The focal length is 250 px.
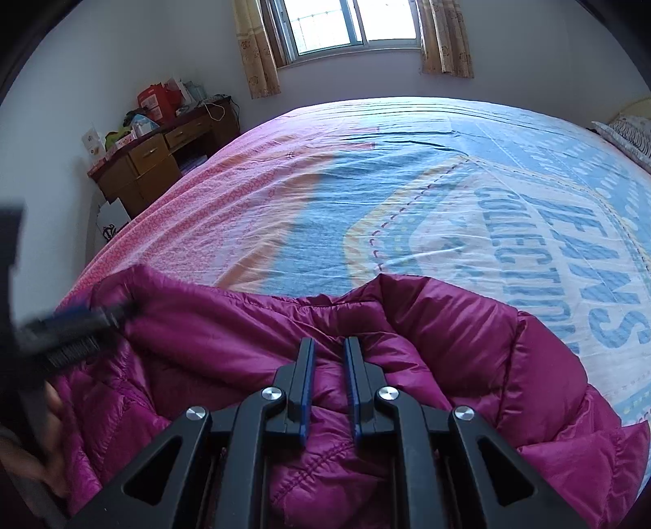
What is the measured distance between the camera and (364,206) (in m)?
0.216

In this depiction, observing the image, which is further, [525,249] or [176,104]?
[176,104]

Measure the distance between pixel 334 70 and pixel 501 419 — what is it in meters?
1.907

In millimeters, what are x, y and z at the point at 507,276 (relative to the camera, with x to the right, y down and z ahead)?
(117, -2, 132)

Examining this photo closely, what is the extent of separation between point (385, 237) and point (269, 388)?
0.458 feet

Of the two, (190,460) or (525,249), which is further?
(525,249)

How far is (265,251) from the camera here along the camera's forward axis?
19.7 centimetres

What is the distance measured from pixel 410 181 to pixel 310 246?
0.129m

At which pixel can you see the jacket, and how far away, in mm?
(448, 337), 96 mm

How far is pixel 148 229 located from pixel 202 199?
0.289 feet

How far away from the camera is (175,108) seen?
133.1cm

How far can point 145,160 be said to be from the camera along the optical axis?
3.288 feet

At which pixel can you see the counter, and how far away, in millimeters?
[155, 162], 1073 millimeters

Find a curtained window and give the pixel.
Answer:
(349, 29)

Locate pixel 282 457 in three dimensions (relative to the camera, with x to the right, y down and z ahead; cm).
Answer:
(-1.5, 6.1, 6.9)

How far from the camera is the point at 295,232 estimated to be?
208 mm

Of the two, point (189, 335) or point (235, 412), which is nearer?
point (235, 412)

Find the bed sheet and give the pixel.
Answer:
(406, 183)

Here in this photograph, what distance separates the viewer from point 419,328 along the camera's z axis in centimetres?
10.7

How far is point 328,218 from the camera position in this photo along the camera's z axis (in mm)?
213

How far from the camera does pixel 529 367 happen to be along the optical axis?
0.071m
